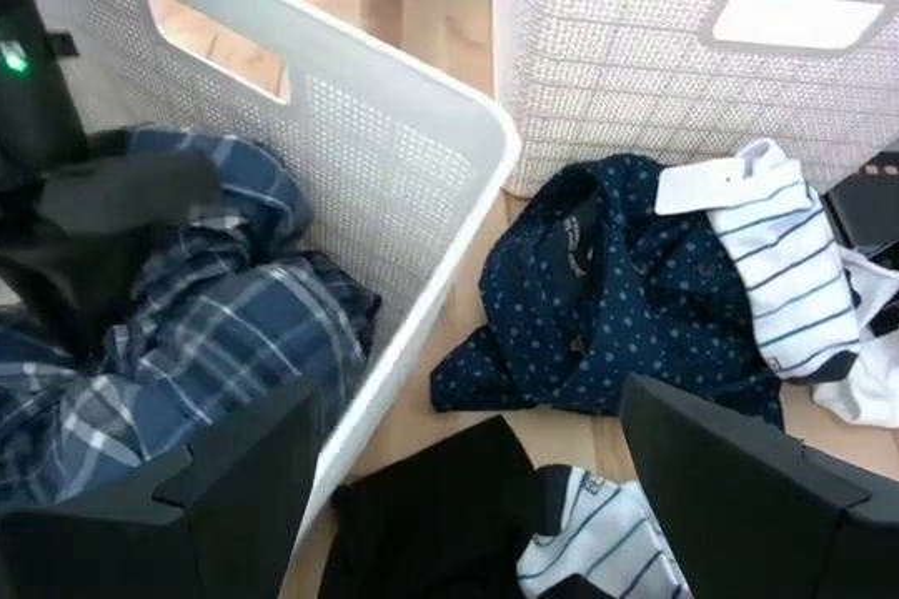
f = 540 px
The approach-axis offset between the TCP and the shirt located at (22,425) is 9.7 cm.
The shirt located at (22,425) is positioned to the gripper's left.
The navy dotted garment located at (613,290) sits 26.9 cm from the gripper's fingertips.
